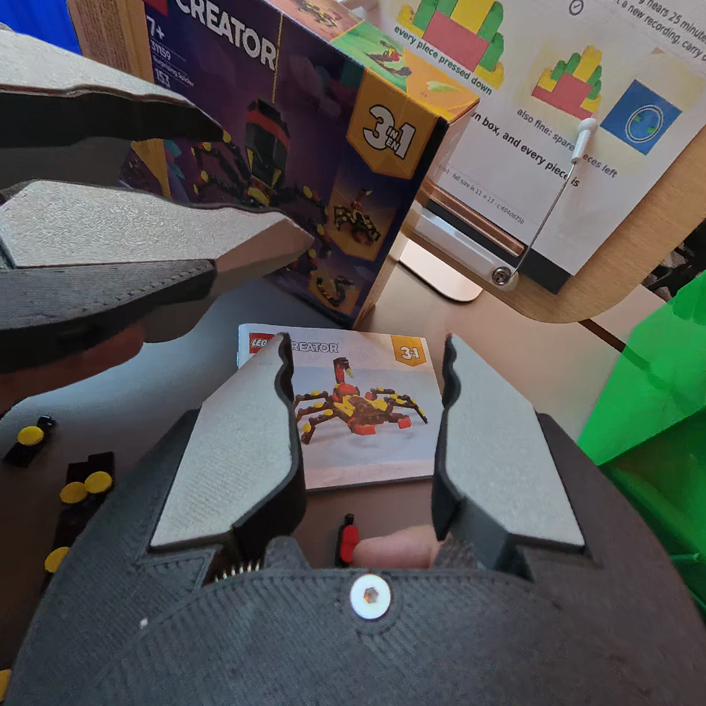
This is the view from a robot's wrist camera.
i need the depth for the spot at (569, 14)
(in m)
0.178 metres

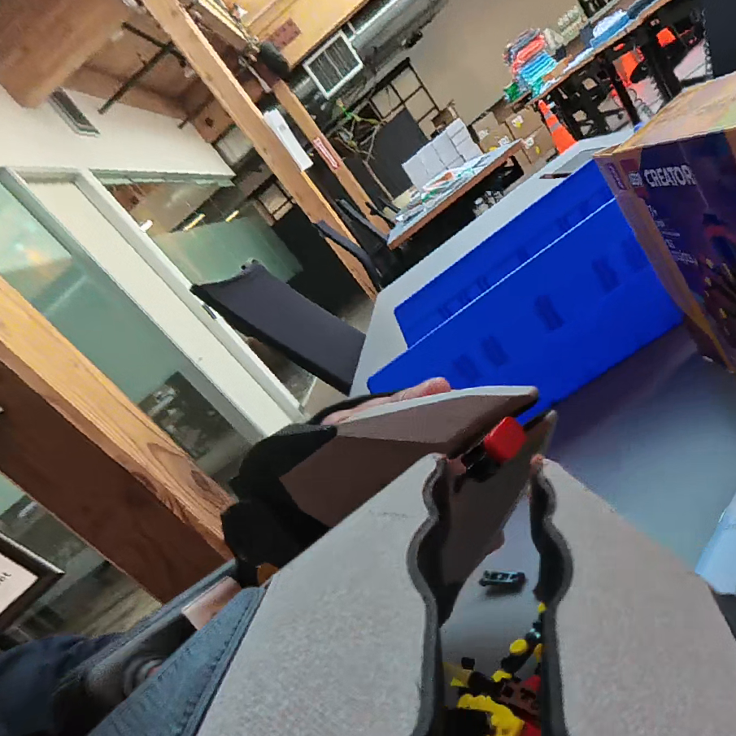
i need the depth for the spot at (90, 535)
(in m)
1.219 metres

